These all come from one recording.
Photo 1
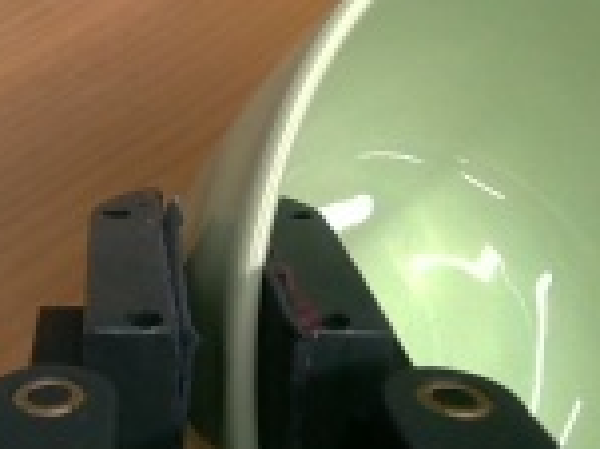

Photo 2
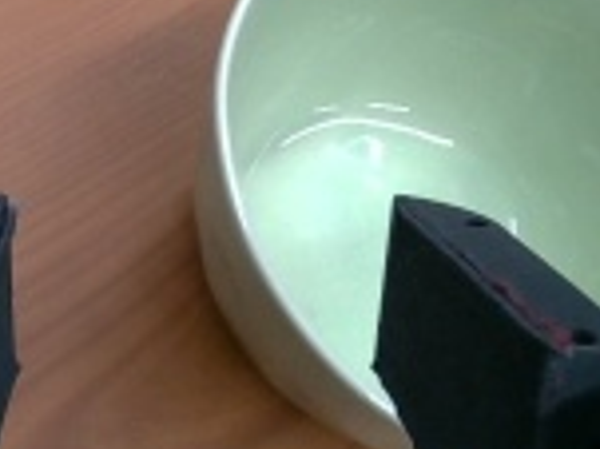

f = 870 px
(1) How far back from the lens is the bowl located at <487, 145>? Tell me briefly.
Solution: Approximately 23.6cm.
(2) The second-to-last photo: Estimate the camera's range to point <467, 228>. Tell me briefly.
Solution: 17.8cm.
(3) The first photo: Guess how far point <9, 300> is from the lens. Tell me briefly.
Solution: Somewhere near 15.3cm.
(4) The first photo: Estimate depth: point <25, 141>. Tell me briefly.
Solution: Maybe 16.3cm.
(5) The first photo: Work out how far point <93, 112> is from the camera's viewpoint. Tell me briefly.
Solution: 17.1cm or so.
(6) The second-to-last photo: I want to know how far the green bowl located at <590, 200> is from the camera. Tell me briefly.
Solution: Roughly 17.3cm.
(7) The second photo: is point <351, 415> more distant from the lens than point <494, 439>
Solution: yes
